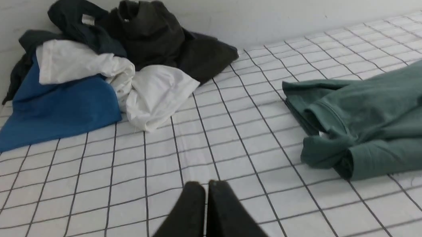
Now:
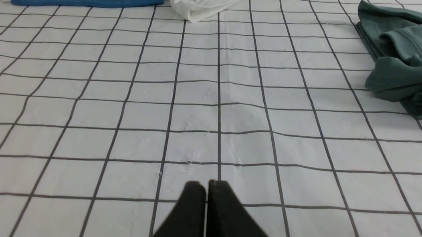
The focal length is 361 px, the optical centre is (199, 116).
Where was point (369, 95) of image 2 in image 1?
[308, 167]
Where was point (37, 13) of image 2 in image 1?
[11, 158]
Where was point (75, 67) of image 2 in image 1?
[55, 205]
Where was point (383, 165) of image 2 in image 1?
[330, 233]
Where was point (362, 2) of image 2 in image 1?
[284, 82]
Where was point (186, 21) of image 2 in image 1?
[145, 132]
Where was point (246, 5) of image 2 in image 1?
[192, 102]
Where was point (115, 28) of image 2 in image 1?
[84, 155]
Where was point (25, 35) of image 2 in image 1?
[4, 184]
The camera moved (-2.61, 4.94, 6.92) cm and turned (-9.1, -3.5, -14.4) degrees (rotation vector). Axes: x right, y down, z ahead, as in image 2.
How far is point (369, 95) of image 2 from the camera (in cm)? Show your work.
Same point in image 1: (308, 167)
Lens distortion: small
Without the rotation = (308, 167) rotated by (9.1, 3.5, 14.4) degrees = (321, 139)
Shift in x = 321 - 369 = -48 px
Pixels from centre = 321 - 199 = 122 px
Depth = (focal length × move right - pixels from centre × move ahead) / shift = (361 × (-2.61) - 122 × 6.92) / (-48) = (-942.21 - 844.24) / (-48) = -1786.45 / (-48) = 37.2 cm
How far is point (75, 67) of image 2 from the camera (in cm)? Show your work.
Same point in image 1: (55, 205)
Lens distortion: small
Without the rotation = (55, 205) rotated by (9.1, 3.5, 14.4) degrees = (72, 111)
Shift in y = 111 - 67 = 44 px
Pixels from centre = 111 - 116 = -5 px
Depth = (focal length × move down - pixels from centre × move ahead) / shift = (361 × 4.94 - (-5) × 6.92) / 44 = (1783.34 - (-34.6)) / 44 = 1817.94 / 44 = 41.3 cm
